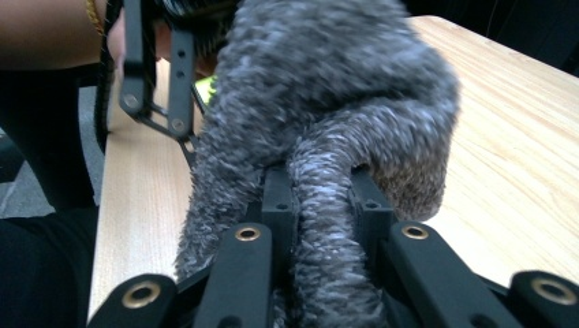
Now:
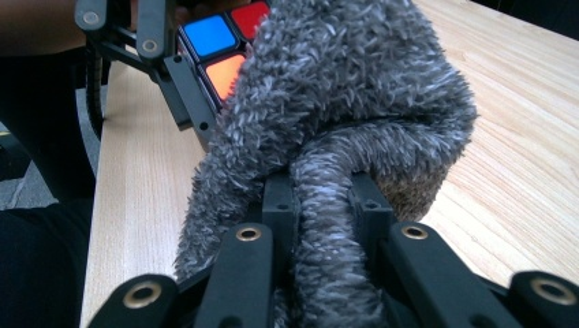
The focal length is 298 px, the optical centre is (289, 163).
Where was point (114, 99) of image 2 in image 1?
[118, 112]
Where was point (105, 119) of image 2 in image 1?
[110, 132]
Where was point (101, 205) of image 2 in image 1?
[106, 218]
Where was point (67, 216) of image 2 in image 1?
[68, 226]
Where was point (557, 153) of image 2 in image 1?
[538, 178]
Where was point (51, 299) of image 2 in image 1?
[53, 310]
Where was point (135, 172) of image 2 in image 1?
[139, 187]
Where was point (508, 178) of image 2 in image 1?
[493, 201]
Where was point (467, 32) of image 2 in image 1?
[458, 57]
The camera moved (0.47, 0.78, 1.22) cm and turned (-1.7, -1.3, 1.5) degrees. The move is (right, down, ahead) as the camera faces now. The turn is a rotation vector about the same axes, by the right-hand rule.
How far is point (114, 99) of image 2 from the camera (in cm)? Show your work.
Same point in image 1: (118, 112)
Lens distortion: small
With the camera's turn undone = (118, 112) rotated by (1.7, 1.3, -1.5) degrees = (125, 108)
Shift in x = 125 - 114 = 11 px
Pixels from centre = 125 - 289 = -164 px
Depth = (focal length * move right - pixels from centre * move ahead) / shift = (298 * 0.47 - (-164) * 1.22) / 11 = (140.06 - (-200.08)) / 11 = 340.14 / 11 = 30.9 cm
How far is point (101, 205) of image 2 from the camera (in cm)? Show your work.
Same point in image 1: (106, 218)
Lens distortion: small
With the camera's turn undone = (106, 218) rotated by (1.7, 1.3, -1.5) degrees = (117, 213)
Shift in x = 117 - 101 = 16 px
Pixels from centre = 117 - 289 = -172 px
Depth = (focal length * move right - pixels from centre * move ahead) / shift = (298 * 0.47 - (-172) * 1.22) / 16 = (140.06 - (-209.84)) / 16 = 349.9 / 16 = 21.9 cm
